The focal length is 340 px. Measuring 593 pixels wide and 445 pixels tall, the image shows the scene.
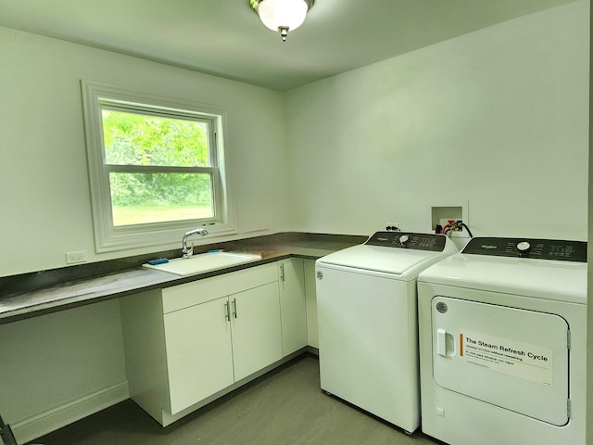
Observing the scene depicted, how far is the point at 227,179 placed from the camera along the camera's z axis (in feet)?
9.41

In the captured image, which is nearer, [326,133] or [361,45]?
[361,45]

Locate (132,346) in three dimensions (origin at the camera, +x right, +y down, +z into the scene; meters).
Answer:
(-1.07, 0.81, 2.23)

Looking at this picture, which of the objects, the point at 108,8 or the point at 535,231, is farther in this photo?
the point at 535,231

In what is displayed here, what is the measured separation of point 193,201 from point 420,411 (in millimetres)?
2125

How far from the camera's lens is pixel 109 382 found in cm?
228

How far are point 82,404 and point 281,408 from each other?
125cm

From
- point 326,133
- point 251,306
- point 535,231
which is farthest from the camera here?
point 326,133

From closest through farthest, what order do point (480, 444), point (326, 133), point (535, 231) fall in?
point (480, 444) < point (535, 231) < point (326, 133)

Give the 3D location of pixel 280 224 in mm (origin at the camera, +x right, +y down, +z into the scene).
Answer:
(-159, 23, 3344)

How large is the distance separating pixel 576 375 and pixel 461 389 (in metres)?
0.48

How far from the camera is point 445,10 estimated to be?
6.10ft

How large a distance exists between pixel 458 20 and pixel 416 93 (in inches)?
20.8

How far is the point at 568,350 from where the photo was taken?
1.39 metres

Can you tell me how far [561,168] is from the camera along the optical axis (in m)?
1.92

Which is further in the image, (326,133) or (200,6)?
(326,133)

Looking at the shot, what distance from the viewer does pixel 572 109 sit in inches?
73.5

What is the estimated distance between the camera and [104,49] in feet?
7.09

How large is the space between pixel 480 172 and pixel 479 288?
37.1 inches

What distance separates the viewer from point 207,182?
2840 millimetres

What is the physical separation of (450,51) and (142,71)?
209 cm

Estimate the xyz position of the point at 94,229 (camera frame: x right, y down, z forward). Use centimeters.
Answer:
(-128, 4, 215)

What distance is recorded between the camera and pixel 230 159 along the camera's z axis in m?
2.89
